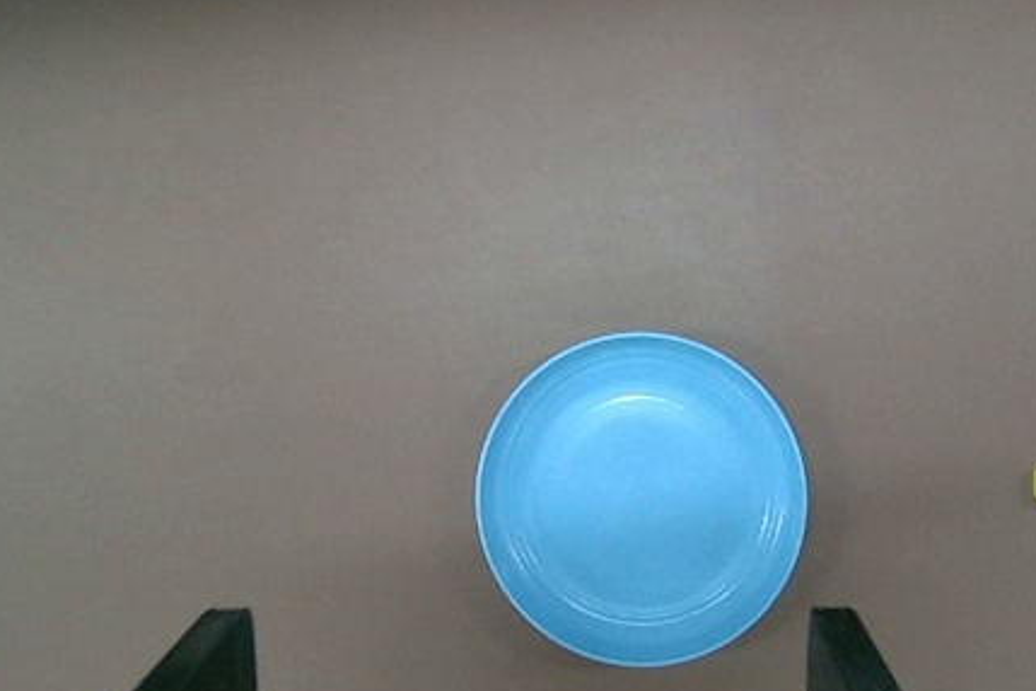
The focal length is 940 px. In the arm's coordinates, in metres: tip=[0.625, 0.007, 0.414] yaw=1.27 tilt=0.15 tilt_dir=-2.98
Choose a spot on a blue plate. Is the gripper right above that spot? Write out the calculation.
Blue plate: pixel (643, 479)
Where the gripper would land: (624, 402)
Error right in the picture ≈ 0.010 m
Error up in the picture ≈ -0.047 m
Picture right, in the arm's axes = (cos(yaw), sin(yaw)) = (cos(1.27), sin(1.27)) = (0.296, 0.955)
Picture up, in the arm's axes = (-sin(yaw), cos(yaw)) = (-0.955, 0.296)
Move = error right · picture right + error up · picture up = 0.010 · (0.296, 0.955) + (-0.047) · (-0.955, 0.296) = (0.048, -0.004) m
Goal = tip + move = (0.625, 0.007) + (0.048, -0.004) = (0.673, 0.003) m
Distance to move = √(0.048² + (-0.004)²) = 0.048 m
Lined up (within 0.02 m)? 0.048 ≥ 0.02, so no
